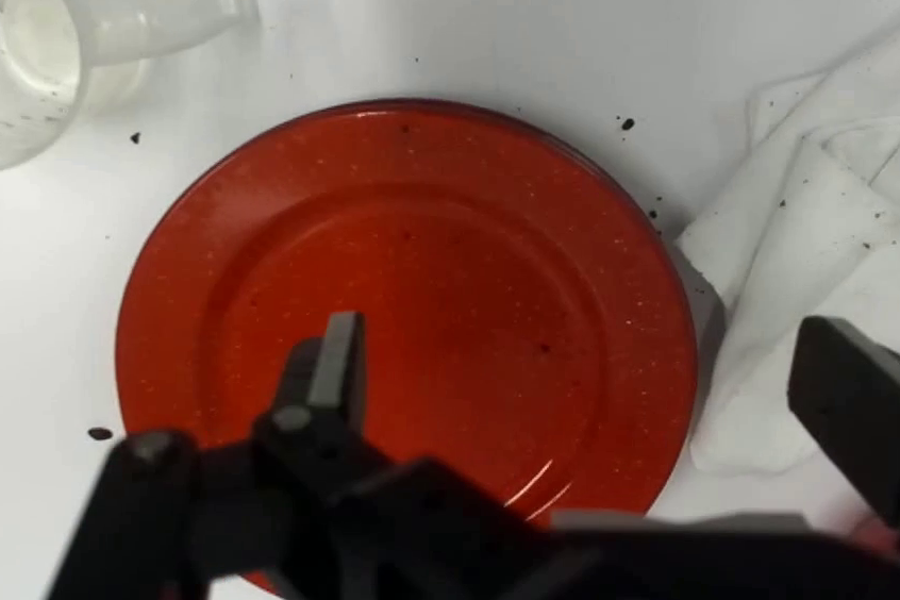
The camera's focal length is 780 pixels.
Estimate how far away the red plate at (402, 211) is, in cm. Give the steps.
Real size: about 23.9 cm
Opposite edges: (151, 236), (694, 353)
Size in pixels = sqrt((694 - 151)^2 + (353 - 236)^2) = 555 px
Depth = focal length * real size / size in pixels = 780 * 23.9 / 555 = 33.6 cm
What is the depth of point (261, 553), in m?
0.11
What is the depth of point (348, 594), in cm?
10.0
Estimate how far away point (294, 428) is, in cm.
11.1
